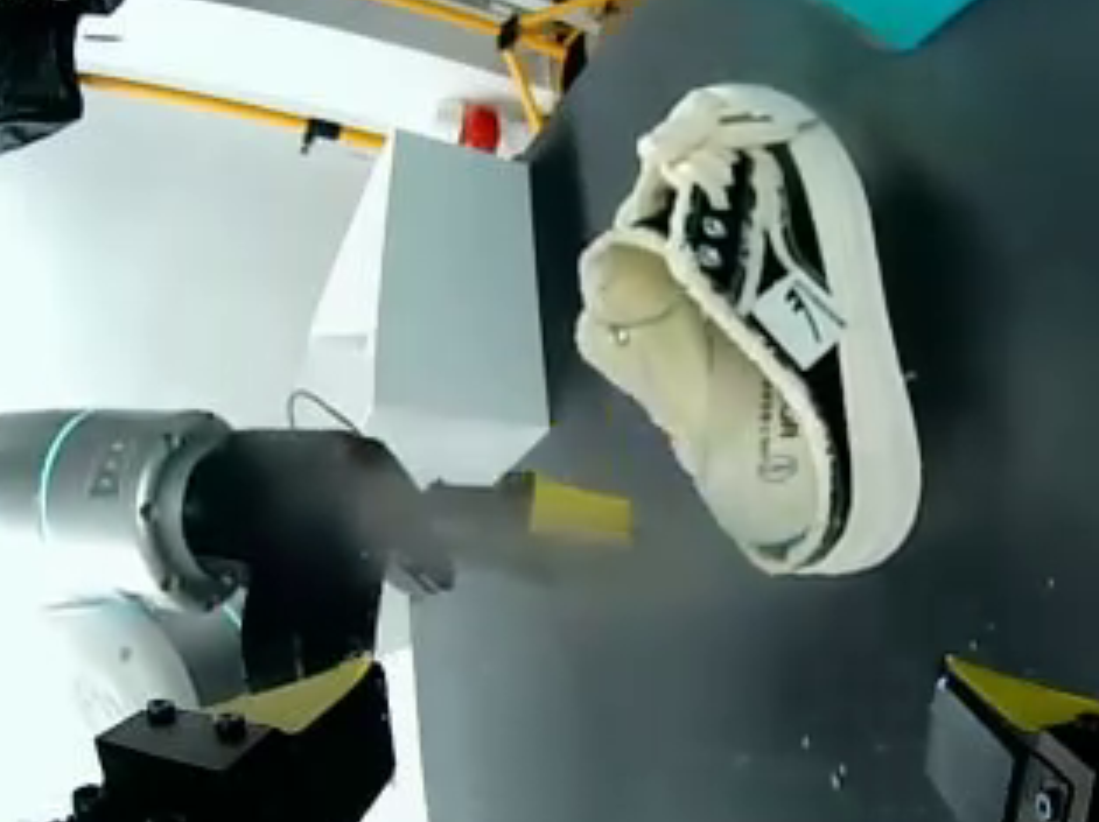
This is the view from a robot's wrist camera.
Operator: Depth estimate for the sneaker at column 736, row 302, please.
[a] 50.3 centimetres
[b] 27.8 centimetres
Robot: b
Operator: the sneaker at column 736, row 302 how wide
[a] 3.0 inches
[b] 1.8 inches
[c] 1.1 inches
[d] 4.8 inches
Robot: d
